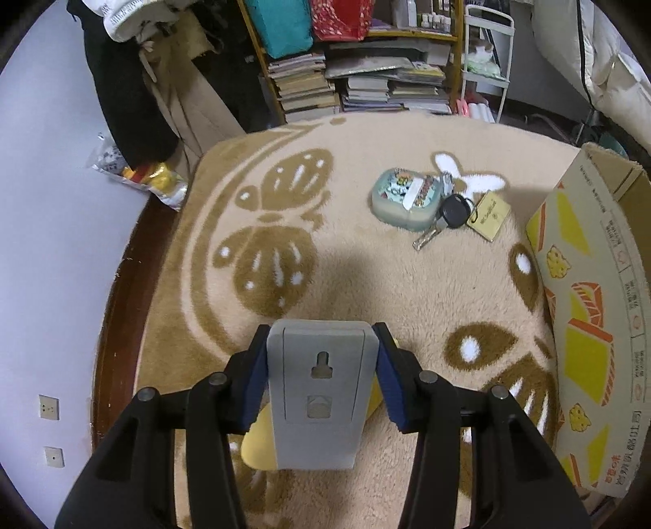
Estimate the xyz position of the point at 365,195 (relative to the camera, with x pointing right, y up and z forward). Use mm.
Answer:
(41, 66, 229)

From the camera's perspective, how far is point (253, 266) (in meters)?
0.228

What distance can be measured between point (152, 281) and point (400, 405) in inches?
42.76

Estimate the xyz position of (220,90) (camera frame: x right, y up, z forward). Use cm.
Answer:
(-36.0, 62.1, 67.8)

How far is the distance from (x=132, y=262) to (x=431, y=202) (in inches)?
42.19

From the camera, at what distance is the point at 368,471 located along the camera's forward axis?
0.127 metres

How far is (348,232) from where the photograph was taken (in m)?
0.214

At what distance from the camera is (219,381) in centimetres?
7.2

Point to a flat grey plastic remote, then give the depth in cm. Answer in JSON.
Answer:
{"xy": [320, 391], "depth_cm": 10.2}

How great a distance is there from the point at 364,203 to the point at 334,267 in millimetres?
69

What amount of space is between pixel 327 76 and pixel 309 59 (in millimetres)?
101

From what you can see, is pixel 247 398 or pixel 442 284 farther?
pixel 442 284

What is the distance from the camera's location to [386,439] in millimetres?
136

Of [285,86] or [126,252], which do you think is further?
[126,252]

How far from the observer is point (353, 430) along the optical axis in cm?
10.6

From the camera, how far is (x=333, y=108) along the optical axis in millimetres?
802

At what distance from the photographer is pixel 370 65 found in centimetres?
66.0

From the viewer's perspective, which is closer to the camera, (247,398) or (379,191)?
(247,398)
